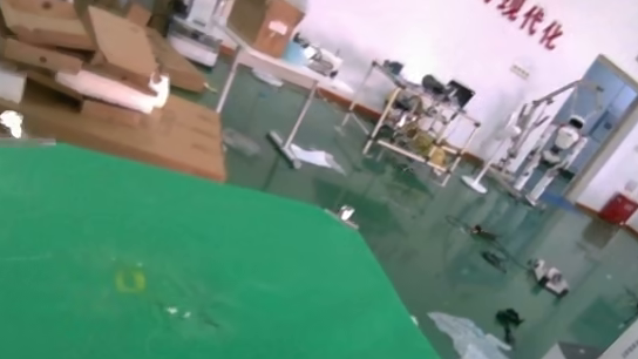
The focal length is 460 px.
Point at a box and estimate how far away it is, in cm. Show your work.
Pixel: (260, 18)
Endpoints: (233, 3), (291, 35)
Size in pixels = √((291 - 233)² + (35 - 3)²) = 66 px
True size ≈ 37.7 cm
Depth = focal length · true size / size in pixels = 460 · 37.7 / 66 = 262.8 cm
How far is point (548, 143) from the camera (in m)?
5.46
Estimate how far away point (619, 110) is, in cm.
572.8
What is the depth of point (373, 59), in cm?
477.1
